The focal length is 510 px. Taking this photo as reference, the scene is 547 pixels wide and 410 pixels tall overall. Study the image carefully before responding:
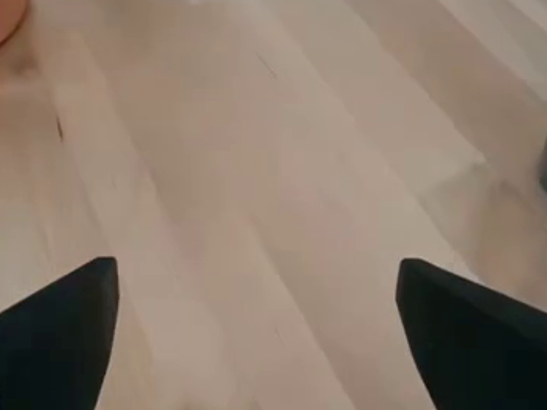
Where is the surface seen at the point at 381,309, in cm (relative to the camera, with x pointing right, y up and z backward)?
(5.9, -5.8, -28.9)

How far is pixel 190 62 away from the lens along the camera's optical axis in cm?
38.2

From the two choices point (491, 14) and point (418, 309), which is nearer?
point (418, 309)

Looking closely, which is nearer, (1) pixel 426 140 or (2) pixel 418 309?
(2) pixel 418 309

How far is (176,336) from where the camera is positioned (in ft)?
0.99

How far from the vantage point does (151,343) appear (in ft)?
1.00

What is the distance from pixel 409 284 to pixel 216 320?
0.21 meters

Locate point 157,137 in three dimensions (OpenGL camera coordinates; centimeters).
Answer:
(-8.5, 5.0, -36.1)

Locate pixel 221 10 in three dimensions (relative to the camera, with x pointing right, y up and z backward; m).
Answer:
(-0.042, 0.154, -0.396)

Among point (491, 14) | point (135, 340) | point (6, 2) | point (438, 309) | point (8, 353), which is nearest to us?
point (8, 353)

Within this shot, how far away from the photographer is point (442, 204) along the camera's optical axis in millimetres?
307

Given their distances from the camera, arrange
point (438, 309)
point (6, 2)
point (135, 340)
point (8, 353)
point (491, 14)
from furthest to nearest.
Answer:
point (6, 2) > point (491, 14) > point (135, 340) > point (438, 309) > point (8, 353)

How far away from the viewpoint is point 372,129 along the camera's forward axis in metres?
0.33

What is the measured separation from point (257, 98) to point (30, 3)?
25.8 centimetres

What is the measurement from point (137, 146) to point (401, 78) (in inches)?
7.40

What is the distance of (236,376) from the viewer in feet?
0.95

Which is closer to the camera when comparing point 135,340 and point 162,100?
point 135,340

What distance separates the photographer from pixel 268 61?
369 mm

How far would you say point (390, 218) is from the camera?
1.013 ft

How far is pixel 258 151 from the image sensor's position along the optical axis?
0.34 m

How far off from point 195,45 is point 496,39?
208mm

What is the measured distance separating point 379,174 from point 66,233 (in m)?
0.22

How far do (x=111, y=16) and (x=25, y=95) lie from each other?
0.10 metres
